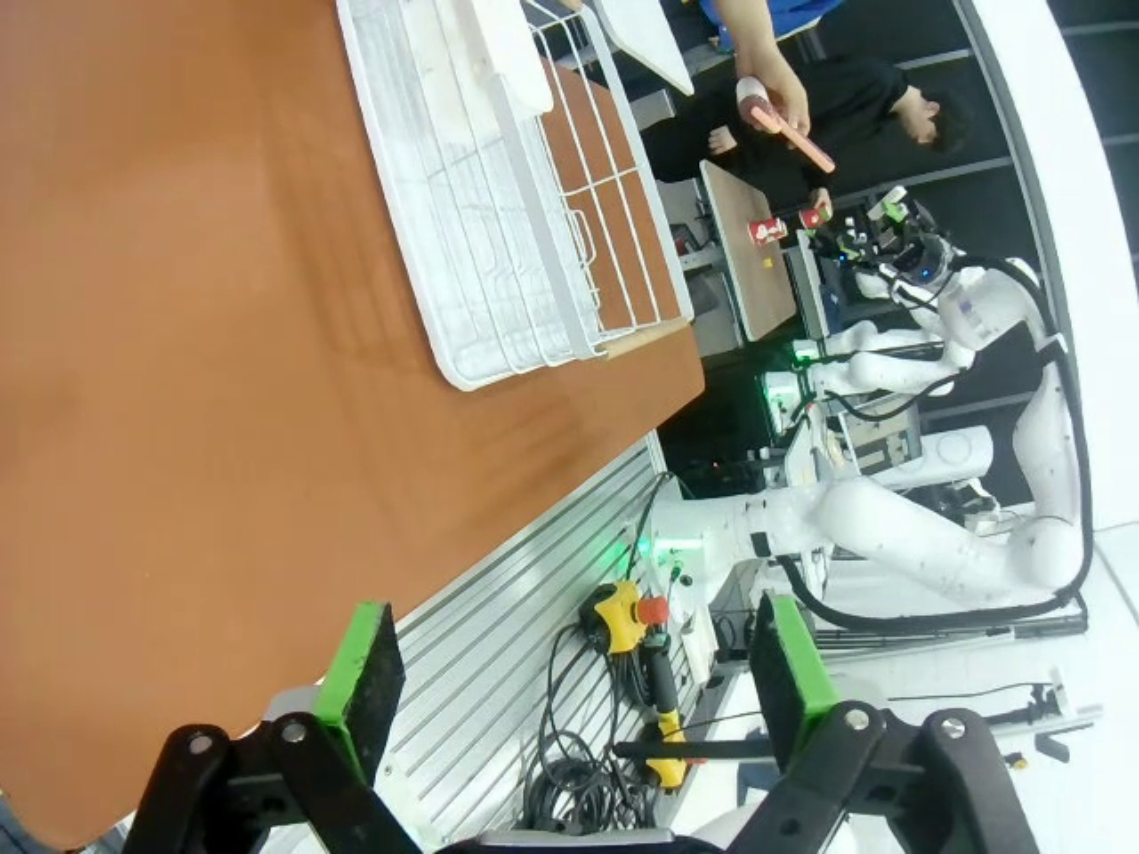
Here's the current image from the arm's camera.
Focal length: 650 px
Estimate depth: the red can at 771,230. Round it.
237 cm
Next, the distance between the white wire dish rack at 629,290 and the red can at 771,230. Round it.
168 cm
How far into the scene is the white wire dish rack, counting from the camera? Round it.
97 cm
